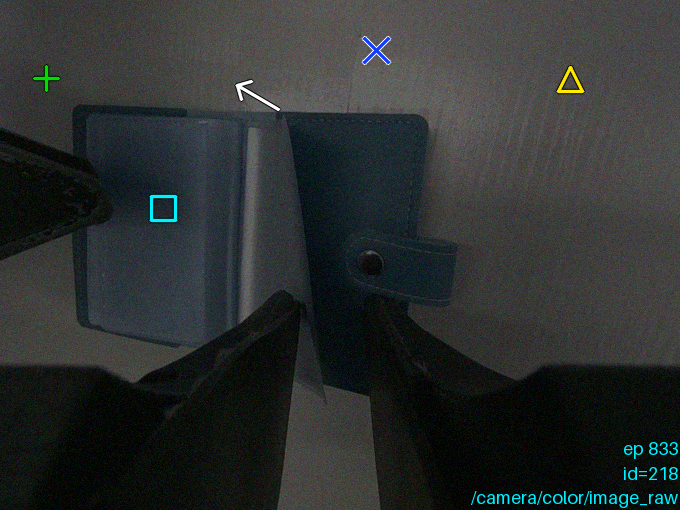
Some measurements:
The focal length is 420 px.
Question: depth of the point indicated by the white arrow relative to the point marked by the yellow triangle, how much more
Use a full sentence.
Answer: Seen from the camera, the point indicated by the white arrow lies further off than the point marked by the yellow triangle by about 0.02m.

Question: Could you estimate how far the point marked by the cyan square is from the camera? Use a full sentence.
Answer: The camera is separated from the point marked by the cyan square by 0.17m.

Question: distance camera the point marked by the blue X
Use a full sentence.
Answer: The camera is separated from the point marked by the blue X by 0.16m.

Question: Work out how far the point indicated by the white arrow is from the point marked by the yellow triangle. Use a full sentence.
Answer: Between the point indicated by the white arrow and the point marked by the yellow triangle, the distance is 0.13m.

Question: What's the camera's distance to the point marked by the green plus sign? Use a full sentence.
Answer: From where the picture was taken, the point marked by the green plus sign is about 0.18m away.

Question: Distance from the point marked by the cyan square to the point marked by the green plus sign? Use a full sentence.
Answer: The distance from the point marked by the green plus sign to the point marked by the cyan square is 0.09m.

